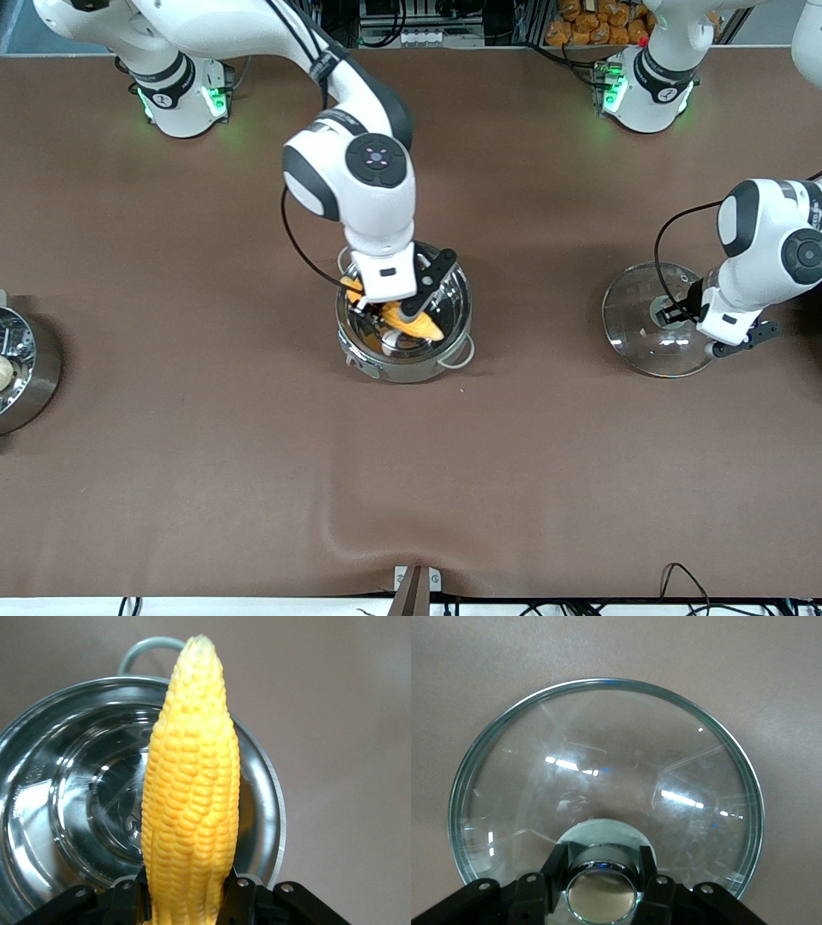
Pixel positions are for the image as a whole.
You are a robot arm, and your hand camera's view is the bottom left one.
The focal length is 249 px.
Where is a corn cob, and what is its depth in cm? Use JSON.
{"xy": [191, 797], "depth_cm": 10.5}
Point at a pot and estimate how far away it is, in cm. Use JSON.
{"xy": [65, 809], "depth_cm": 24.0}
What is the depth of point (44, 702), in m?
0.169
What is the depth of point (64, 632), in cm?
28.9
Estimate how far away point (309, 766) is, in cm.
34.2
